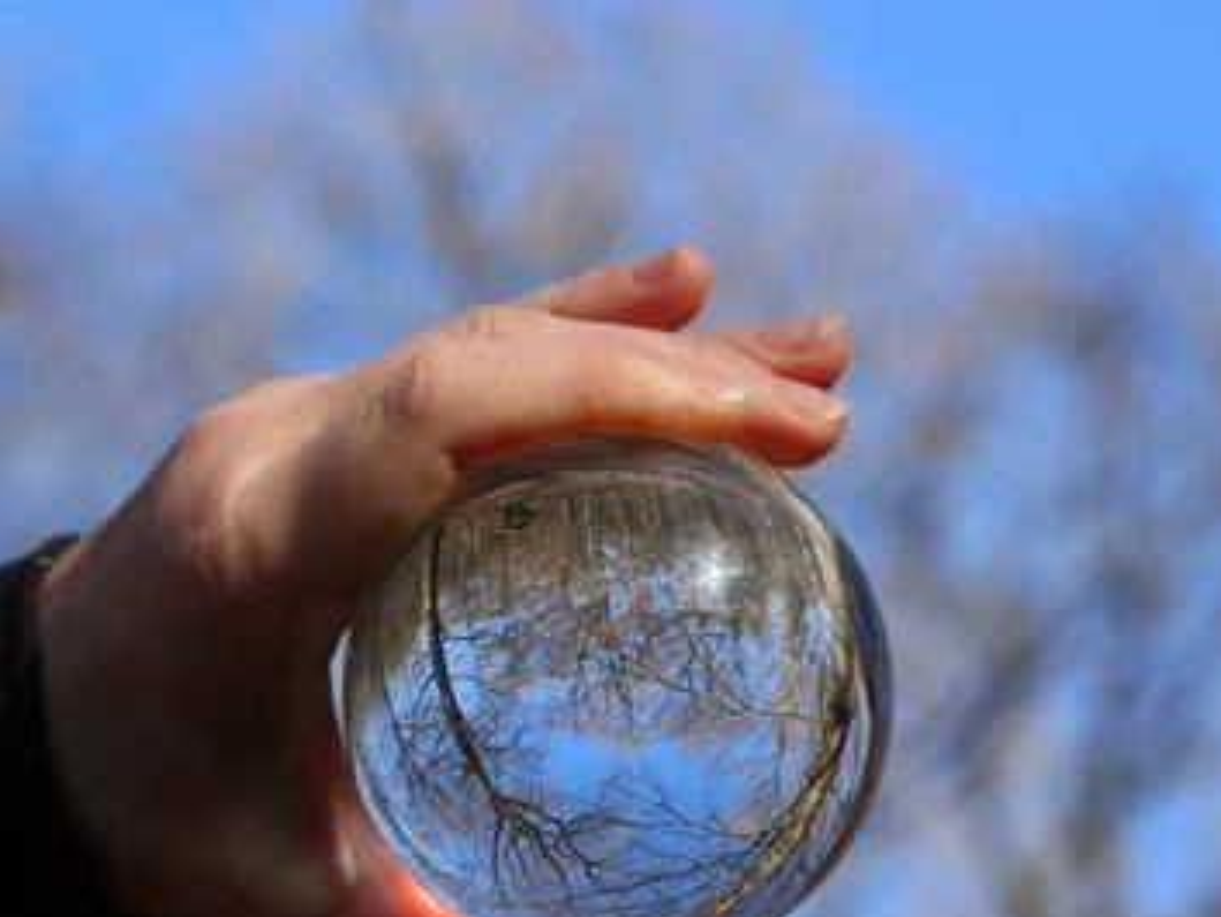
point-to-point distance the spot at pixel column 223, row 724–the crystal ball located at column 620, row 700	9.2cm.
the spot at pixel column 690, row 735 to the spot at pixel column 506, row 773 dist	2.8cm.
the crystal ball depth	52.1cm.
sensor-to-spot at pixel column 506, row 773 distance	52.5cm.
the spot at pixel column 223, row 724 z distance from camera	58.6cm.
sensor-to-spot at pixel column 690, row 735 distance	52.3cm.
